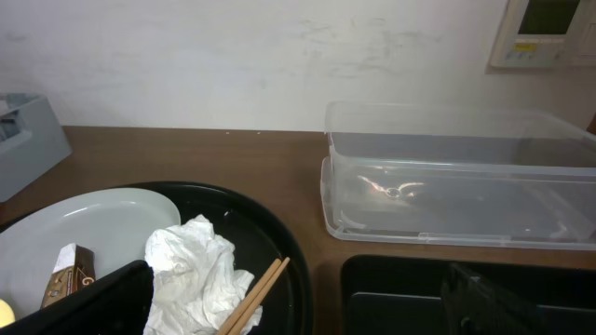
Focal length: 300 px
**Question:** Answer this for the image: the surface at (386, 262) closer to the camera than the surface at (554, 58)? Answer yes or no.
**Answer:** Yes

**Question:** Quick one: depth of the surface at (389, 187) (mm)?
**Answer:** The camera is 313 millimeters from the surface at (389, 187).

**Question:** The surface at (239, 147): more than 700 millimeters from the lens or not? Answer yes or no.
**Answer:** No

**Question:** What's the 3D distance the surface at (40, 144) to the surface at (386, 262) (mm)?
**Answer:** Just about 532 millimeters.

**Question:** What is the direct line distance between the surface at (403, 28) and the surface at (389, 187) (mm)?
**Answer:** Best guess: 353 millimeters.

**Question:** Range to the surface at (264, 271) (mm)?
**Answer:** Somewhere near 301 millimeters.

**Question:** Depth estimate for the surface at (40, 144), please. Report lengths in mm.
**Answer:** About 467 millimeters from the camera.

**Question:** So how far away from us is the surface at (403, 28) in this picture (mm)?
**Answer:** Approximately 528 millimeters.

